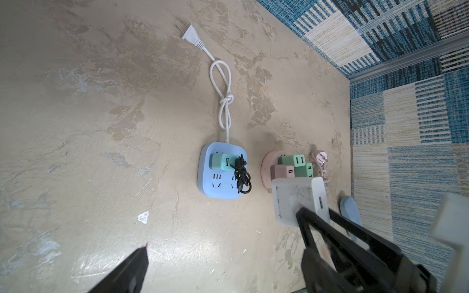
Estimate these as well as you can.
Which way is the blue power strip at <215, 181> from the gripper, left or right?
Left, that's it.
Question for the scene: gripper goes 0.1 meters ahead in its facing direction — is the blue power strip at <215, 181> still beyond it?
Yes.
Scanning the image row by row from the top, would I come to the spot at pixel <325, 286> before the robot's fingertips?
No.
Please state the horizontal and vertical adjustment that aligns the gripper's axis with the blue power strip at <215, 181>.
Shift 2.1 centimeters left and 11.5 centimeters down.
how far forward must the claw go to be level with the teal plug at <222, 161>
That'd be 19.0 centimeters.
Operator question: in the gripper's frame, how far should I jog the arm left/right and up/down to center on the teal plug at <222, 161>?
Shift 0.8 centimeters left and 7.5 centimeters down.
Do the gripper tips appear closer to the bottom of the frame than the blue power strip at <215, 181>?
Yes.
